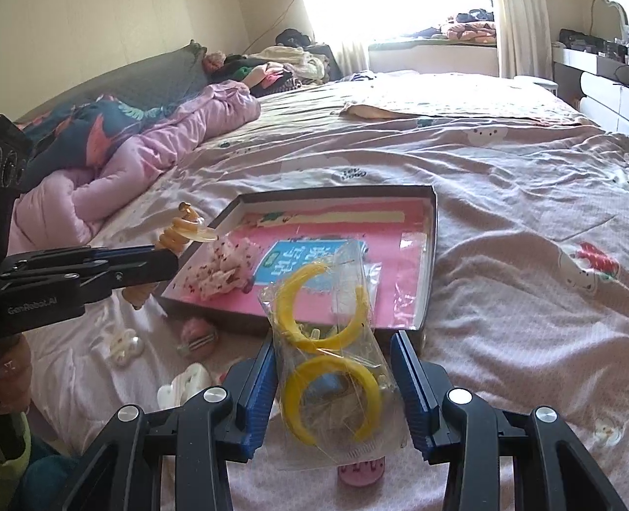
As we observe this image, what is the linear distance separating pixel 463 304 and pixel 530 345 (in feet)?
0.25

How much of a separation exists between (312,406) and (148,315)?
0.32m

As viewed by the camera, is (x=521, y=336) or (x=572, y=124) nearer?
(x=521, y=336)

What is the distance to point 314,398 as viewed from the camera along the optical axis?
0.320 ft

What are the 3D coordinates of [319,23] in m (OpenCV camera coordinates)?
(0.003, -2.147, 2.185)

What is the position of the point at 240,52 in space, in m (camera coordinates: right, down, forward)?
(-0.769, -2.008, 2.428)

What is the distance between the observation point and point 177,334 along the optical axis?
0.30 m

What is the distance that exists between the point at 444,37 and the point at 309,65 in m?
1.27

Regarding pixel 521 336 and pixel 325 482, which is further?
pixel 521 336

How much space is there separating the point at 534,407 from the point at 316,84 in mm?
2471

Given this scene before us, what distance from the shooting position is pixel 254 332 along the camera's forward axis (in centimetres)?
27.2

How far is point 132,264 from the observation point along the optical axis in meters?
0.14

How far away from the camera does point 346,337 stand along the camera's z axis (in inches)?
3.93

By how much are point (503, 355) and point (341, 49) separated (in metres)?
2.83

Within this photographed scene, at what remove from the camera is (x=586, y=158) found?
1.235ft

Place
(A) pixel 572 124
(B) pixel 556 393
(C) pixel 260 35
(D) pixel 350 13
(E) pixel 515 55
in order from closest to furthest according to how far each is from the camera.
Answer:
(B) pixel 556 393 → (A) pixel 572 124 → (E) pixel 515 55 → (D) pixel 350 13 → (C) pixel 260 35

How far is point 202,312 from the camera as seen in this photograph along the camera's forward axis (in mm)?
287

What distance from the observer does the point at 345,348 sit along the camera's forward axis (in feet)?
0.33

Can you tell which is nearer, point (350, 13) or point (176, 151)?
point (176, 151)

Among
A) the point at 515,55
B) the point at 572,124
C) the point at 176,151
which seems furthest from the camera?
the point at 515,55

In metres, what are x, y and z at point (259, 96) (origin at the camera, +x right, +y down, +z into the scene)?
(-0.408, -1.124, 1.901)

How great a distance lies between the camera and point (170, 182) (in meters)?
0.76

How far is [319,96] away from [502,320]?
55.06 inches
